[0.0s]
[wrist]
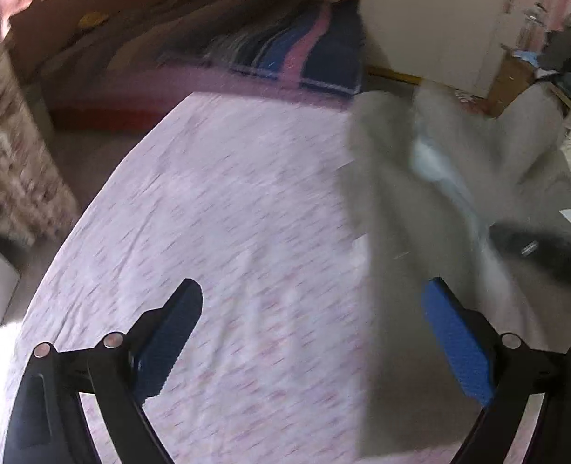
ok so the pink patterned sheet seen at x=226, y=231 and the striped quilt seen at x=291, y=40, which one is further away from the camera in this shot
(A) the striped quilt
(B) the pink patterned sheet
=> A
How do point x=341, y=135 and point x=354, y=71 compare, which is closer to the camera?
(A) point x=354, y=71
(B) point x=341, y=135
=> B
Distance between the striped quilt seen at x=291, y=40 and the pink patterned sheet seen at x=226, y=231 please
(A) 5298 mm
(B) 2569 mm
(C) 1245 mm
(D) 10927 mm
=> C
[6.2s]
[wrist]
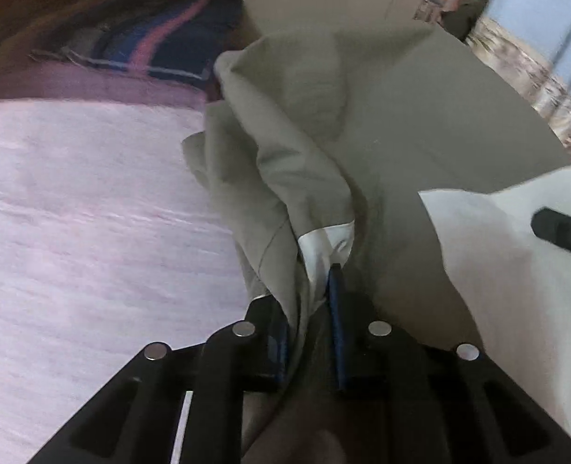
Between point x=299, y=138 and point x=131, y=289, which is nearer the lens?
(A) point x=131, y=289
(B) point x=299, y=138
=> B
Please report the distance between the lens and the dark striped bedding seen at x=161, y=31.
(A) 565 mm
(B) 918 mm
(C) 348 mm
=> B
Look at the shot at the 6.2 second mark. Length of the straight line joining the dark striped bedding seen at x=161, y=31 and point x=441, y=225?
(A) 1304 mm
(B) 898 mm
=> A
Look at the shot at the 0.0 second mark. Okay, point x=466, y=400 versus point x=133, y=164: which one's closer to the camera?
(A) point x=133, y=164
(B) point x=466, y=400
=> B
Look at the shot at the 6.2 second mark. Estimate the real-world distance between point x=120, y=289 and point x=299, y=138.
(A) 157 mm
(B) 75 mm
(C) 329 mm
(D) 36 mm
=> A
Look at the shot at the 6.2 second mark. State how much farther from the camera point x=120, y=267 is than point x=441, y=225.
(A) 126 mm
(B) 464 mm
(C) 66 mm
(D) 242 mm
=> C
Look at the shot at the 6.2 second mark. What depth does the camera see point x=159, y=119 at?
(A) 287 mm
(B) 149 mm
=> A
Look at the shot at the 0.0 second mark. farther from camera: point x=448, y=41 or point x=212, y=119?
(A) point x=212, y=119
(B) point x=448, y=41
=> B
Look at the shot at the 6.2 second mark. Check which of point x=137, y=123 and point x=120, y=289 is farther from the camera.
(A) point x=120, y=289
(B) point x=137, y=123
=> B
